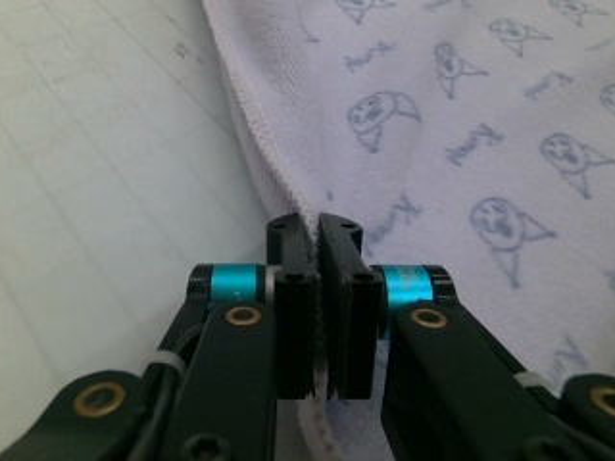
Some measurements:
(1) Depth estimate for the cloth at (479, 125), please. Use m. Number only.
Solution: 0.174
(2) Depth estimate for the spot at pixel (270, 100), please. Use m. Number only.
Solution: 0.132
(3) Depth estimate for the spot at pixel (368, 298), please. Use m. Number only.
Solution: 0.077
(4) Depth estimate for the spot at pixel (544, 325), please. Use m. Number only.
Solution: 0.117
